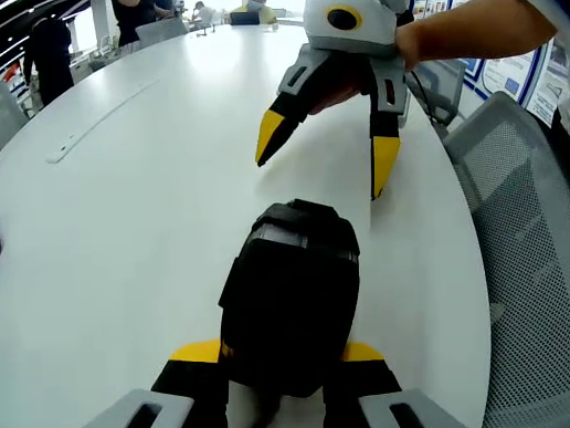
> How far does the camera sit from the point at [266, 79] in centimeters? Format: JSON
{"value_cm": 41.0}
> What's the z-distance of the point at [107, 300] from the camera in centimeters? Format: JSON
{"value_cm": 13.2}
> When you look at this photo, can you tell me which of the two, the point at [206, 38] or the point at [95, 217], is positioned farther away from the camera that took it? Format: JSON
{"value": "point at [206, 38]"}
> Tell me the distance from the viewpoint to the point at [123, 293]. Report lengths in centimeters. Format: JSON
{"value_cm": 13.8}
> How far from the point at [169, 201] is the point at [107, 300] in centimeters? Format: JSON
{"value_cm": 10.3}
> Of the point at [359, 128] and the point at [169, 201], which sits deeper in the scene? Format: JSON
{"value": "point at [359, 128]"}
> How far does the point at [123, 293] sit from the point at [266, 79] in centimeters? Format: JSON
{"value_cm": 43.4}
